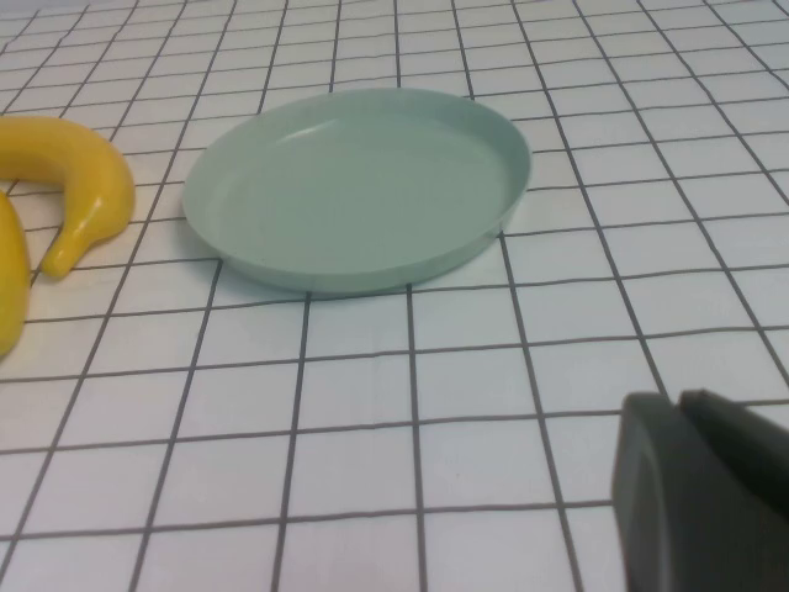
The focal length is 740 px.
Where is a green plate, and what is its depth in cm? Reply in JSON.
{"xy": [356, 191], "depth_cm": 41.2}
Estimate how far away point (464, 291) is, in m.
0.35
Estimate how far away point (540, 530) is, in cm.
24.8
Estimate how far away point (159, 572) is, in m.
0.24
